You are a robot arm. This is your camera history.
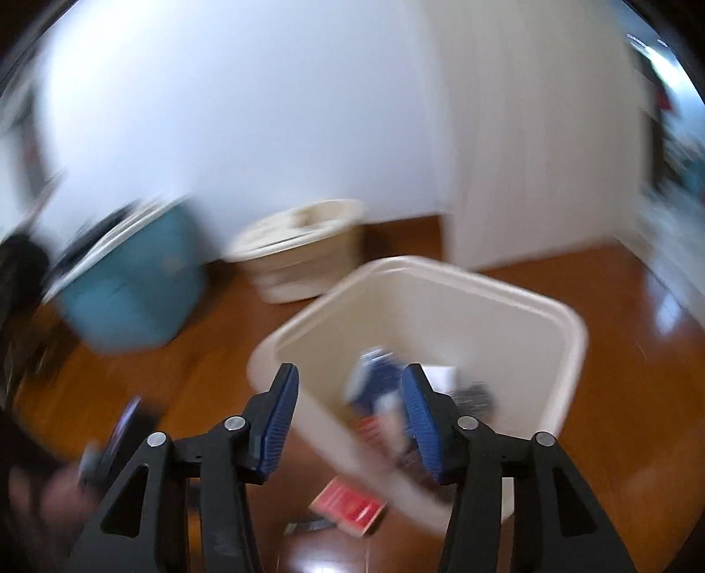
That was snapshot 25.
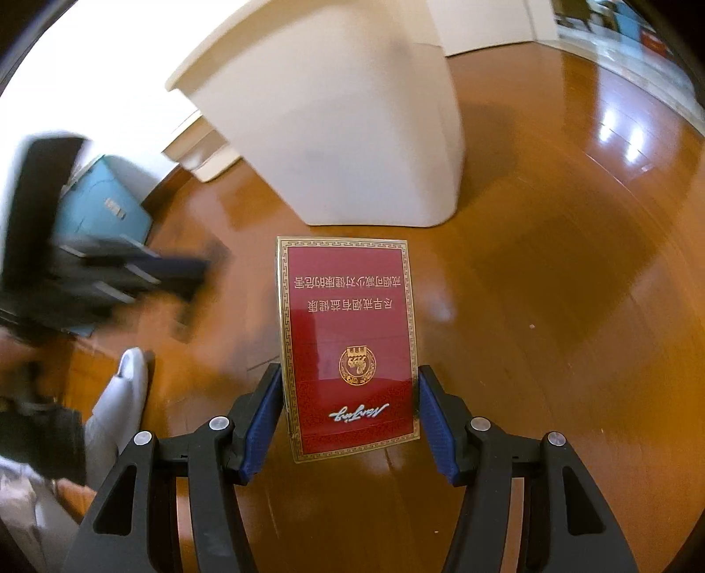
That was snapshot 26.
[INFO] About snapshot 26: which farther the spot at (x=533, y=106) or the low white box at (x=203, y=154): the low white box at (x=203, y=154)
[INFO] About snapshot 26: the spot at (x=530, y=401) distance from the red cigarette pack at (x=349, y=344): 16.1 centimeters
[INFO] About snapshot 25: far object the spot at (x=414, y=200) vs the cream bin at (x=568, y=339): the spot at (x=414, y=200)
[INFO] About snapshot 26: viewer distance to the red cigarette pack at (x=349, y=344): 11.4 centimeters
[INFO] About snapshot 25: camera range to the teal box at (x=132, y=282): 59.7 centimeters
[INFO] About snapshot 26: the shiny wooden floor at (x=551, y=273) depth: 19.9 centimeters
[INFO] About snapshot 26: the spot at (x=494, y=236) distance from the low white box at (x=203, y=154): 70.3 centimeters
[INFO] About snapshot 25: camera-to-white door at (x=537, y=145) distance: 46.8 centimeters
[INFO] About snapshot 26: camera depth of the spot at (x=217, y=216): 51.6 centimeters
